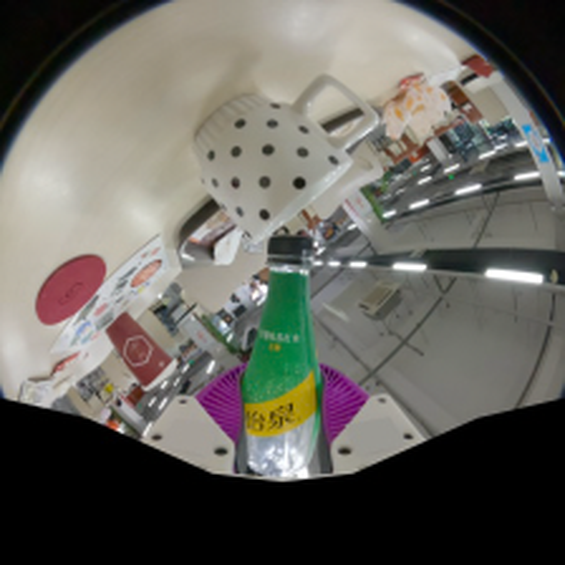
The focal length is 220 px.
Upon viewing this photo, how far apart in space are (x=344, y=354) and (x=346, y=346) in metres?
0.171

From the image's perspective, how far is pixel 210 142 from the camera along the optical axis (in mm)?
112

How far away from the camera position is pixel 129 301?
0.294 meters

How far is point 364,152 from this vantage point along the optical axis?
692mm

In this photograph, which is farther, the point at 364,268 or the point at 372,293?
the point at 364,268

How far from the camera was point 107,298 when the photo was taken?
0.665 feet

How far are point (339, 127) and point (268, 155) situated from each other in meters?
0.235

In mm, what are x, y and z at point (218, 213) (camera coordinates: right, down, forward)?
(-84, -87, 263)

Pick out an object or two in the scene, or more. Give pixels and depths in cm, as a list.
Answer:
- polka-dot mug (266, 157): 10.6 cm

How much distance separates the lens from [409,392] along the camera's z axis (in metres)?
2.501

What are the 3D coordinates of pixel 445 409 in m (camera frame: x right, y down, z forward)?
(2.099, 1.674, 1.850)

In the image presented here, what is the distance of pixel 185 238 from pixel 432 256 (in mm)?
4742

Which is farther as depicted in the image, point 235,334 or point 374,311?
point 235,334

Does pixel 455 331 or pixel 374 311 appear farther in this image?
pixel 374 311

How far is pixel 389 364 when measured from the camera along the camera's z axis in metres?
3.336

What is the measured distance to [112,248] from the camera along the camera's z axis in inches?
5.71

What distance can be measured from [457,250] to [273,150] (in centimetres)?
451.0

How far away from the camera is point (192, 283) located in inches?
23.24
